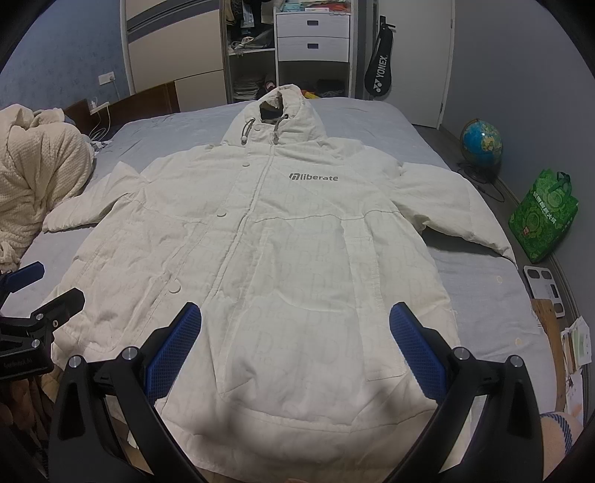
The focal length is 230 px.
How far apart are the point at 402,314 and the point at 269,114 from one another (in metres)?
0.613

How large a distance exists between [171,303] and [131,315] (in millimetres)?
52

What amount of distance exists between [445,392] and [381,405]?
11.8cm

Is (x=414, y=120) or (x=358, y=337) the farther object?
(x=414, y=120)

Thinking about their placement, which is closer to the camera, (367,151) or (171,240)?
(171,240)

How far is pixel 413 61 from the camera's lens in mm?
1331

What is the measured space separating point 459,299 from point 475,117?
1900 millimetres

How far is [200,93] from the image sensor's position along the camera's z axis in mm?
1322

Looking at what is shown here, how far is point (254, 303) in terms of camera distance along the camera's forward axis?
8.38 inches

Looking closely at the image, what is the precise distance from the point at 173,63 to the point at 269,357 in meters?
1.928

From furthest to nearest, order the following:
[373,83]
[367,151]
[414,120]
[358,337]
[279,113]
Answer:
1. [414,120]
2. [373,83]
3. [279,113]
4. [367,151]
5. [358,337]

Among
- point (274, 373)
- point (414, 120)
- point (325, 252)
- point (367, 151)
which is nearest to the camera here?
point (274, 373)

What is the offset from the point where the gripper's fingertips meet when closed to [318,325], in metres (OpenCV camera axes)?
(0.017, 0.037, 0.063)

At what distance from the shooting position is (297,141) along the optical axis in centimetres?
45.8

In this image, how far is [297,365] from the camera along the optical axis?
163mm

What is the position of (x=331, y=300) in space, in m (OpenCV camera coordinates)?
(0.033, 0.055, 0.212)

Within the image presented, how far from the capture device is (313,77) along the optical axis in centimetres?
164.8

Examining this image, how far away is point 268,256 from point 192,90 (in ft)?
5.626

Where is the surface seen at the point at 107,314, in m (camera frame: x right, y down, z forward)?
(-0.214, 0.083, 0.184)

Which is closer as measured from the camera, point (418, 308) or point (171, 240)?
point (418, 308)

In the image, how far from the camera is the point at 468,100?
1.225 meters

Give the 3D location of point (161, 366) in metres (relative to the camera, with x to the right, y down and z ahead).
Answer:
(-0.049, 0.045, 0.064)

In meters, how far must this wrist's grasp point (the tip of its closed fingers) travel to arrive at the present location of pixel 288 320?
0.075

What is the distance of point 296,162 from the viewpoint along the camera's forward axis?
417 mm

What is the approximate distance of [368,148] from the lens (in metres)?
0.451

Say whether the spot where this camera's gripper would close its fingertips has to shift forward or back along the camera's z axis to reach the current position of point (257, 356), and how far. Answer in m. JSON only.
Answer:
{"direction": "forward", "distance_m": 0.037}

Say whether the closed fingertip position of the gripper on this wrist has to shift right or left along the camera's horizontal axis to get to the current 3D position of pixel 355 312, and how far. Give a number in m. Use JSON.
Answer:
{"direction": "right", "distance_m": 0.054}
